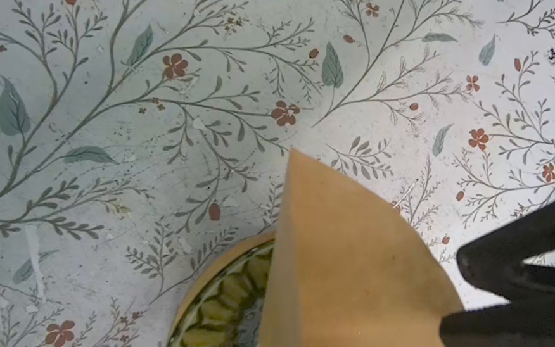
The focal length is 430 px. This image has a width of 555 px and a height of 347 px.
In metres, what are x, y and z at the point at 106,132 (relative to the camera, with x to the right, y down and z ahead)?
(-0.099, -0.023, 0.300)

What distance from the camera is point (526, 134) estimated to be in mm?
341

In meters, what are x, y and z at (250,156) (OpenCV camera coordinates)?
(-0.015, -0.010, 0.308)

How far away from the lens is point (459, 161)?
32.9 cm

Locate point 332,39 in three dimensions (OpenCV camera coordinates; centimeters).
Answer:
(4.4, -9.6, 32.9)

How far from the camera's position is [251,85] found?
1.035 ft

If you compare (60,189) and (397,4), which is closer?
(60,189)

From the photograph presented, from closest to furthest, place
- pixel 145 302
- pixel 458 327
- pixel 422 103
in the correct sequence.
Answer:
pixel 458 327
pixel 145 302
pixel 422 103

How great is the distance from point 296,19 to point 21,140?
0.18 metres

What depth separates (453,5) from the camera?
1.142ft

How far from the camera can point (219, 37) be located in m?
0.32

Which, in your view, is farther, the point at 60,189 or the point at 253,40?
the point at 253,40

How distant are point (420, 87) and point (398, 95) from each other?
0.02 metres

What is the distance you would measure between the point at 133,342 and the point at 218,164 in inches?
4.40

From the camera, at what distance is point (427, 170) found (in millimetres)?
324

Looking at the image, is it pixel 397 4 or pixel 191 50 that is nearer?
pixel 191 50

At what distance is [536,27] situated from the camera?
0.36m

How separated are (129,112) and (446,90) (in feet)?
0.77

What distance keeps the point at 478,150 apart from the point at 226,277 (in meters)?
0.27

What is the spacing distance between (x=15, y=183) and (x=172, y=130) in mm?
86

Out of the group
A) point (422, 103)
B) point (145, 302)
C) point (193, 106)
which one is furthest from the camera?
point (422, 103)

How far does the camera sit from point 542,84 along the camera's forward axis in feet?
1.15

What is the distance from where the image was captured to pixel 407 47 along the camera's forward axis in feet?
1.10
